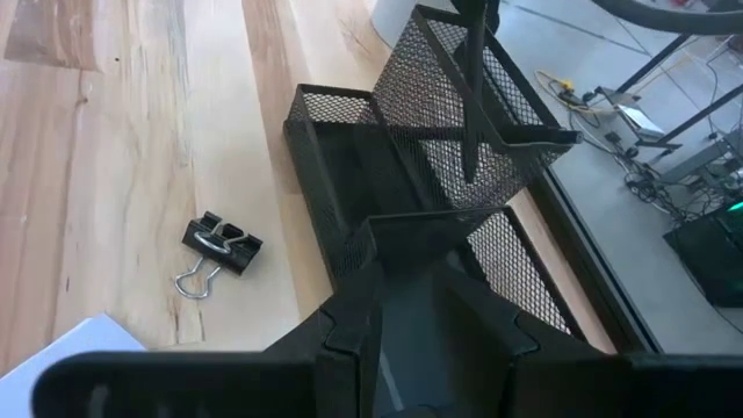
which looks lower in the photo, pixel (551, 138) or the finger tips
In the photo, the finger tips appear lower than pixel (551, 138).

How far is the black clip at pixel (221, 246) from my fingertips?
That's about 10.6 centimeters.

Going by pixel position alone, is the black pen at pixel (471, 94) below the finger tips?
No.

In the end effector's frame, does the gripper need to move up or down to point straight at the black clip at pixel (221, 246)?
In the gripper's own frame, the vertical direction toward the black clip at pixel (221, 246) is down.

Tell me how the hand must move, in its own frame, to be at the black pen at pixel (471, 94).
Shift 3.6 centimeters to the right, 4.4 centimeters up and 8.8 centimeters forward.

